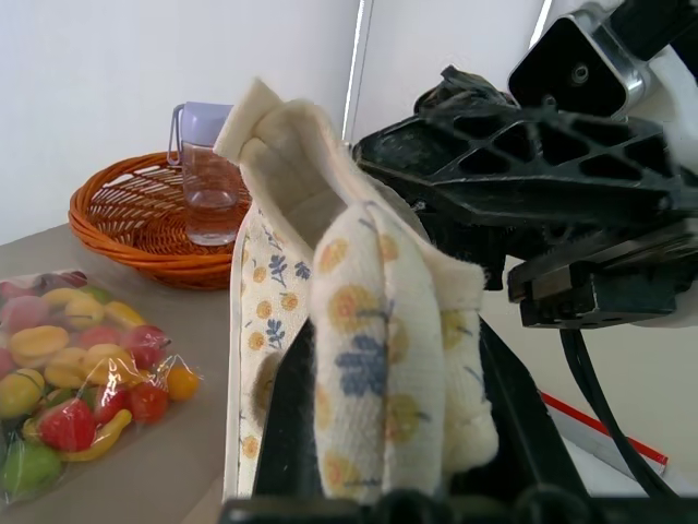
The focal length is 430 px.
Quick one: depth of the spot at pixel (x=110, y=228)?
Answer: 43.8 cm
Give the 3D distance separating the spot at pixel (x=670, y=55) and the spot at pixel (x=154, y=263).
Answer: 34.7 cm
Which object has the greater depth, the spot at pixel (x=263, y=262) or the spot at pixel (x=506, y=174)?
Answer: the spot at pixel (x=263, y=262)
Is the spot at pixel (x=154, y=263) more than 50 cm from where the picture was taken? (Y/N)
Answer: N
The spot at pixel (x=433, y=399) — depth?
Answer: 6.1 cm
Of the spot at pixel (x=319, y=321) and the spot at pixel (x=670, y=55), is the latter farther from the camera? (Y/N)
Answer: Y
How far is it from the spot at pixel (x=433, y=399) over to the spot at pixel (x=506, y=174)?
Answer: 4.6 cm
